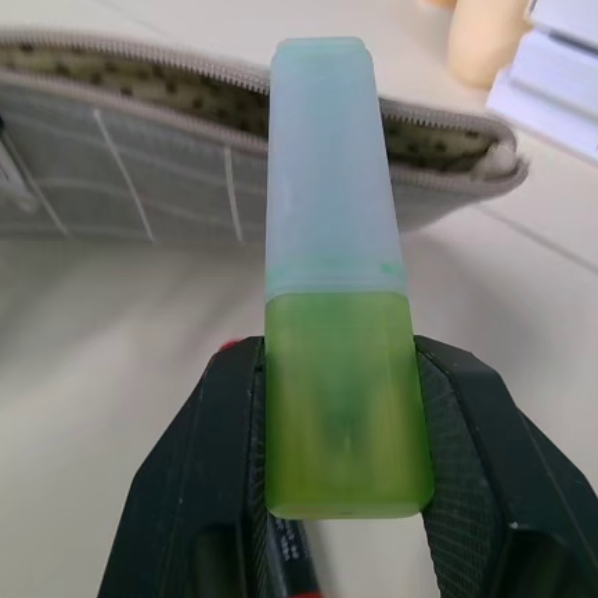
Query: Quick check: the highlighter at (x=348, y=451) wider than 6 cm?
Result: No
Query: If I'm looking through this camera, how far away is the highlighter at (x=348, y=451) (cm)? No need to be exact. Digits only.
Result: 8
